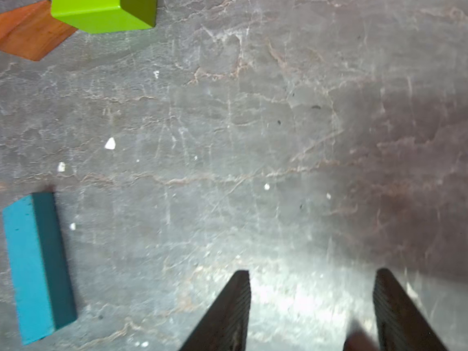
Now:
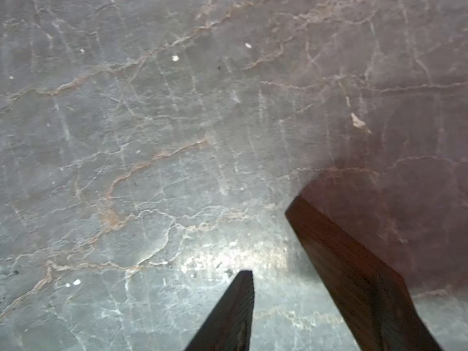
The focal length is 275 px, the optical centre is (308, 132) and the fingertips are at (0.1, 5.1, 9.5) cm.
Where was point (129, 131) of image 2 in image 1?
[217, 234]
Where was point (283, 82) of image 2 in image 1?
[352, 237]
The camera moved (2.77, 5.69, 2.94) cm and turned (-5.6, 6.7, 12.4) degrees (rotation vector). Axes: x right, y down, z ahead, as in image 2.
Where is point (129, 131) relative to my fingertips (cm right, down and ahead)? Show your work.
In image 1: (217, 234)
Lens distortion: small, but non-square pixels can throw off triangulation
Depth by eye ≈ 14.3 cm
Right of the camera = (x - centre x) * depth / focal length = (129 - 308) * 14.3 / 275 = -9.3 cm
Down from the camera = (y - centre y) * depth / focal length = (131 - 132) * 14.3 / 275 = -0.1 cm
From the fingertips = (right, down, depth) - fingertips = (-9.3, -0.1, 14.3) - (0.1, 5.1, 9.5) = (-9.4, -5.2, 4.8) cm
If I closed now, would that point be between the fingertips? no
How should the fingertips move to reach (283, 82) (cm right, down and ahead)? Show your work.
In image 1: (352, 237)
Lens distortion: small, but non-square pixels can throw off triangulation
Depth by eye ≈ 13.1 cm
Right of the camera ≈ -1.2 cm
Down from the camera ≈ -2.2 cm
From the fingertips = (right, down, depth) - fingertips = (-1.2, -2.2, 13.1) - (0.1, 5.1, 9.5) = (-1.3, -7.3, 3.6) cm
If I closed now, would that point be between the fingertips? no
